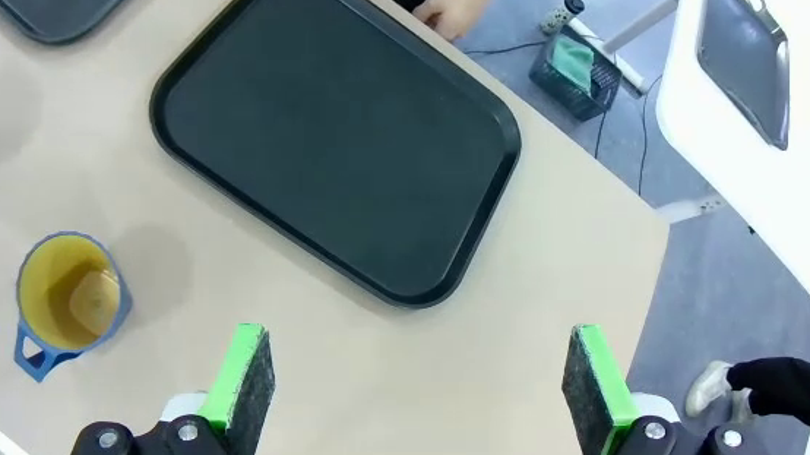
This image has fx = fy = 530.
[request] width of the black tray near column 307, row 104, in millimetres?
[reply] 347mm wide.
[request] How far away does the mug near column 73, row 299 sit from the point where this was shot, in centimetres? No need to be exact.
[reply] Approximately 37cm.
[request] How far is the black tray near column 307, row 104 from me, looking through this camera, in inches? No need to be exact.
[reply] I'd estimate 20in.
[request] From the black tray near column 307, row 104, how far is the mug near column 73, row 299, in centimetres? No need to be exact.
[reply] They're about 29cm apart.
